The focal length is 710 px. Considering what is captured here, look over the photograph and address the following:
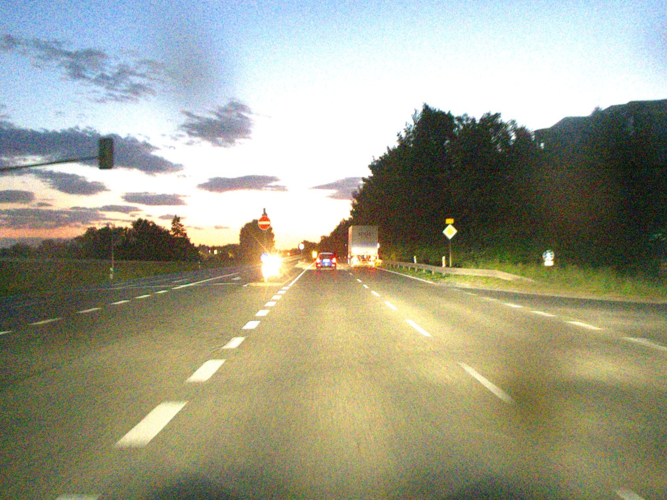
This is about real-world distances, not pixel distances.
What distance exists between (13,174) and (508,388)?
2752 centimetres

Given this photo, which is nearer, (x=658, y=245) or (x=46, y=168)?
(x=46, y=168)

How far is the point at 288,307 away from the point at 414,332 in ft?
24.4

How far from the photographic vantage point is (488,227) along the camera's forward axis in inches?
1551

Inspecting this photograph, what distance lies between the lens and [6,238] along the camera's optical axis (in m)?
31.1

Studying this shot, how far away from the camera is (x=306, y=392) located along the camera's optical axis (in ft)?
27.2

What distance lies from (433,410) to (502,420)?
790 millimetres

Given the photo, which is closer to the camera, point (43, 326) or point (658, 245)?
point (43, 326)

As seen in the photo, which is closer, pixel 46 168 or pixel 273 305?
pixel 273 305

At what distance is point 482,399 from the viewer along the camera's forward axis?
26.4ft

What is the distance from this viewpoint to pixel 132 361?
35.3ft

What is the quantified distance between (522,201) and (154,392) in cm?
3519

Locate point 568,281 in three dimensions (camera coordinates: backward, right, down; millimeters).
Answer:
(-28374, 9452, 1207)

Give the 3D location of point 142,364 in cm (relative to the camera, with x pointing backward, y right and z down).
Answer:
(-1051, -282, 161)

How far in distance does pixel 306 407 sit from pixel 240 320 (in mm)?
10293

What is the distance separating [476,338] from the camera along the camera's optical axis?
44.8ft

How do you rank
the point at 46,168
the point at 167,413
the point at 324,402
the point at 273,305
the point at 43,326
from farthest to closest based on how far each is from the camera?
the point at 46,168
the point at 273,305
the point at 43,326
the point at 324,402
the point at 167,413

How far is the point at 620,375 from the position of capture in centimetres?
946

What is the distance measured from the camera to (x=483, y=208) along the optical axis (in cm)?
3999

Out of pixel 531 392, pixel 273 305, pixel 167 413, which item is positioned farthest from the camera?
pixel 273 305

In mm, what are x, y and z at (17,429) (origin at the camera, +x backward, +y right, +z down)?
(-6514, -2896, 1570)

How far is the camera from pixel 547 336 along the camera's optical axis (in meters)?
14.1

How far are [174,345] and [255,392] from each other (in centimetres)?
466
